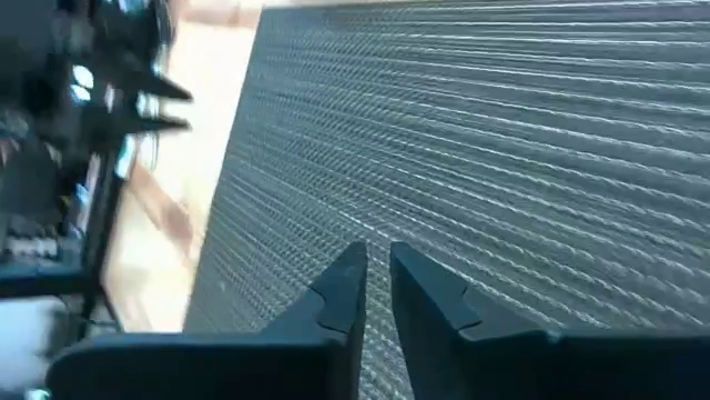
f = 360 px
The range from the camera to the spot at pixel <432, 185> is 182 millimeters.
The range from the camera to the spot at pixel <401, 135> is 198 millimeters.
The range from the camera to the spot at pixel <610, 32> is 138 millimeters.
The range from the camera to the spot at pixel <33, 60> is 224 millimeters.
